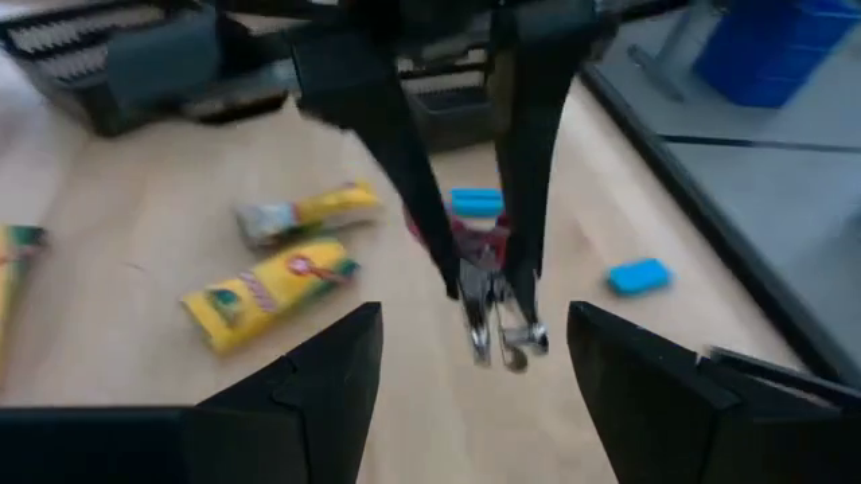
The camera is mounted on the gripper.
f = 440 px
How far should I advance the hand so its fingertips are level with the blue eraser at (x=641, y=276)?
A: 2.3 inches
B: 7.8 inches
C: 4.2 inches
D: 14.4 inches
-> B: 7.8 inches
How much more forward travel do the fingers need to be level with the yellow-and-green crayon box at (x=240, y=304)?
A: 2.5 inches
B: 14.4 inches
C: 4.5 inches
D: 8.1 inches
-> C: 4.5 inches
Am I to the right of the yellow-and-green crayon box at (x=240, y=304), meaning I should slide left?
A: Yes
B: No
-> A: Yes
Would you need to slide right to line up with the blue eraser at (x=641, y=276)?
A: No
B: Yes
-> B: Yes
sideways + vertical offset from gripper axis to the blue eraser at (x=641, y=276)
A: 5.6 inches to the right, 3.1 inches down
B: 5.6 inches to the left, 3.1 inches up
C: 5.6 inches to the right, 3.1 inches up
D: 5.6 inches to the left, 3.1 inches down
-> A: 5.6 inches to the right, 3.1 inches down
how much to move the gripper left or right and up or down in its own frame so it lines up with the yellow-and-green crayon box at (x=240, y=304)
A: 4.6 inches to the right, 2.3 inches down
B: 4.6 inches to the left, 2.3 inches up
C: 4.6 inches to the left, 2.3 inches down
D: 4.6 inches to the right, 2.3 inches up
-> C: 4.6 inches to the left, 2.3 inches down
